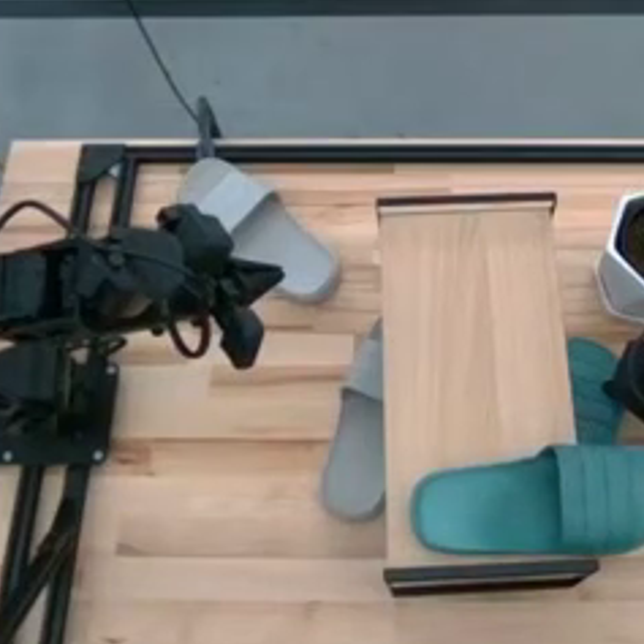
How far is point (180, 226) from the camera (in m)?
0.795
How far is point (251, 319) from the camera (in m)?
0.792
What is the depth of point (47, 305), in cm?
72.7
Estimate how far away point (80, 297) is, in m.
0.724
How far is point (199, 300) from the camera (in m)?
0.814
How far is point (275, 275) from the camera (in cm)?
88.4
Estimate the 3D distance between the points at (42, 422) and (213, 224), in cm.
32.4
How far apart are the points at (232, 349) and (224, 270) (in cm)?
10.0
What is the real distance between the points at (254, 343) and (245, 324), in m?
0.020
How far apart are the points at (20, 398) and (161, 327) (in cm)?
19.4
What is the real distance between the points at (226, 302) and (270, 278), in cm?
6.7
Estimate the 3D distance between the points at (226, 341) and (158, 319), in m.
0.064
